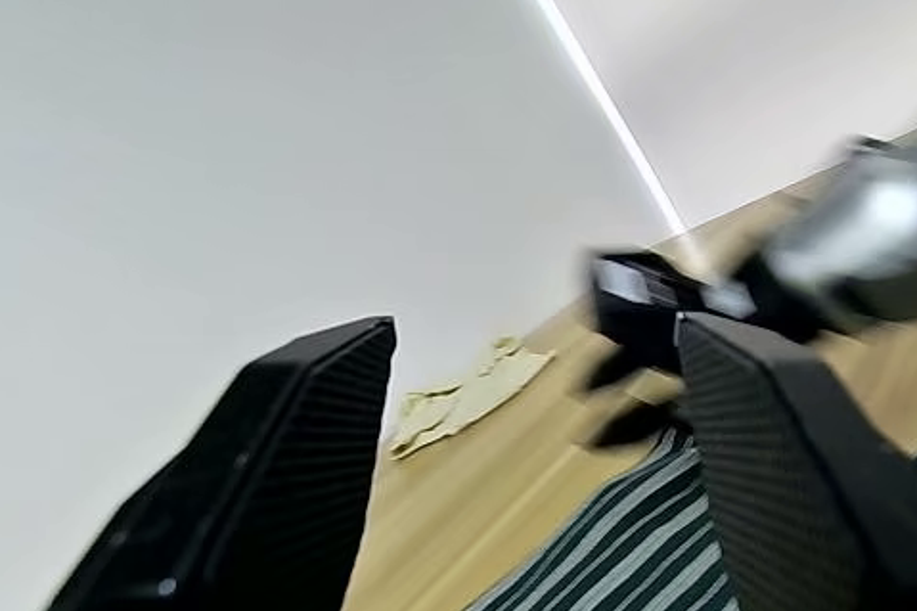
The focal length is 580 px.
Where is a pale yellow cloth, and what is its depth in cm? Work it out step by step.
Pixel: (435, 414)
Edges: (392, 438), (533, 352)
Apparent size = √((533 - 392)² + (438 - 352)²) = 165 px
Physical size ≈ 20.3 cm
Distance = focal length · physical size / apparent size = 580 · 20.3 / 165 = 71.4 cm
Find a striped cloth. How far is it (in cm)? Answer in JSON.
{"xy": [626, 602], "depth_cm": 28.4}
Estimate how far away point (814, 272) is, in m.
0.258
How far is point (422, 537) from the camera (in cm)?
46.4
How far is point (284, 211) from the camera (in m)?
0.685
